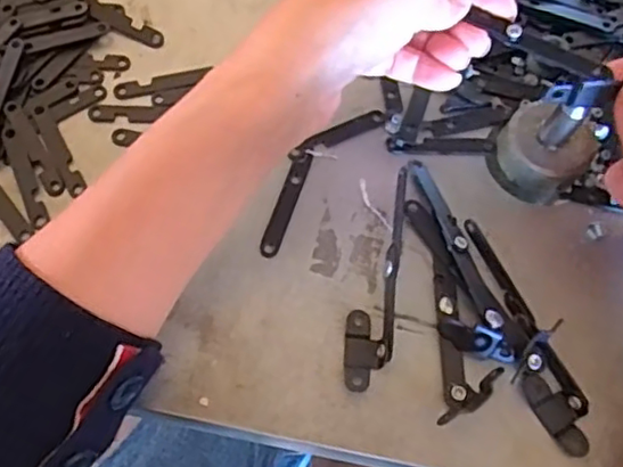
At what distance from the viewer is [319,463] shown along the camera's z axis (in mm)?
1050

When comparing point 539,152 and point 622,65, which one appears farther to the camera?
point 539,152

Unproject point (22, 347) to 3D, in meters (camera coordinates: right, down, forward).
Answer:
(-0.095, 0.038, 0.219)

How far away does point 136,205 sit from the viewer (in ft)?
0.742

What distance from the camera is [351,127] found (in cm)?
33.4

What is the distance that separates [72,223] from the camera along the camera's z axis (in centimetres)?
23.0

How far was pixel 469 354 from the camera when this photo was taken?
0.293 m

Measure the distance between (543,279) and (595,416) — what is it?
6.0cm

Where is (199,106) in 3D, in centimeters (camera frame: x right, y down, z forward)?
(-3.7, -4.2, 22.4)

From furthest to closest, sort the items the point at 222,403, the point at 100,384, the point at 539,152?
the point at 539,152, the point at 222,403, the point at 100,384

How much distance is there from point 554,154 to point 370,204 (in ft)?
0.283

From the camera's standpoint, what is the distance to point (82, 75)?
1.076 feet

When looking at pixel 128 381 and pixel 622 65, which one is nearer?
pixel 128 381

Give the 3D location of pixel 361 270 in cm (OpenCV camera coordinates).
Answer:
(2.2, 1.6, 30.6)

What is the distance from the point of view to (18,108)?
31.4cm

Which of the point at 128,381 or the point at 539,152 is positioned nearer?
the point at 128,381

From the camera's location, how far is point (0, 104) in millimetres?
311

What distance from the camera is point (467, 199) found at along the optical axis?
0.326 m

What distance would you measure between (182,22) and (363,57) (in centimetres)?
14.3

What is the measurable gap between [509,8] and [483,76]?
0.063 metres

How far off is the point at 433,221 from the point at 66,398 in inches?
6.84

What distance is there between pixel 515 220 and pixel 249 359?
0.139 m

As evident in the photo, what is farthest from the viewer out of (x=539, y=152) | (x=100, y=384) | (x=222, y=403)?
(x=539, y=152)
